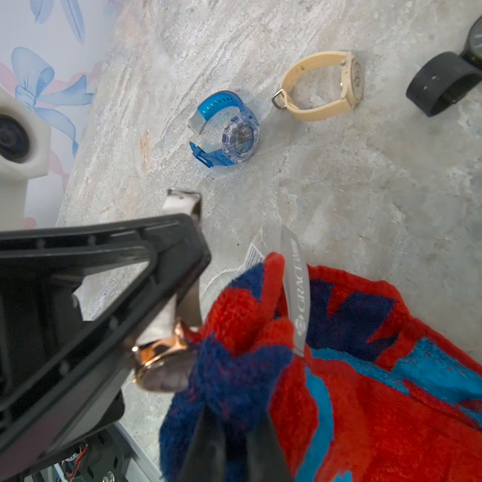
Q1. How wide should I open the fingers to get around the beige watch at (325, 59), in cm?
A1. ~8 cm

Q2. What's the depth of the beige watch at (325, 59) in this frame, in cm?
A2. ~23 cm

